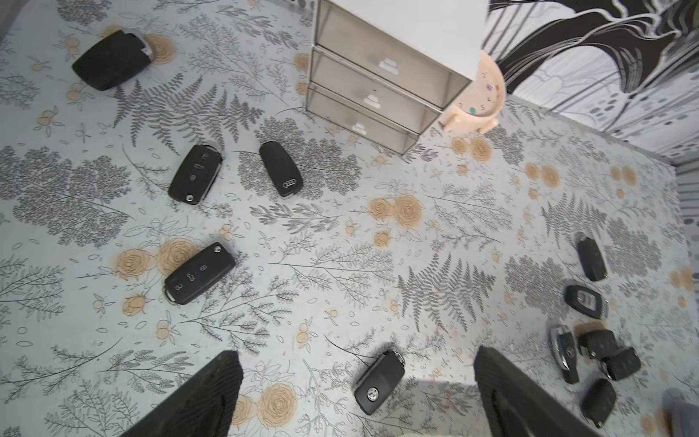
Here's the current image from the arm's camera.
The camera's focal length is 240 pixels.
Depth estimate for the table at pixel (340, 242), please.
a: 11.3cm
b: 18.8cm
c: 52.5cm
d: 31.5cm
d
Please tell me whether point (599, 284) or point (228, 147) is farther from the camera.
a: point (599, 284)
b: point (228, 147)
a
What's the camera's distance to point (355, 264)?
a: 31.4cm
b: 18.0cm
a
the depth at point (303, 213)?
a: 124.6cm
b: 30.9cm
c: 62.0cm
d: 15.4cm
b
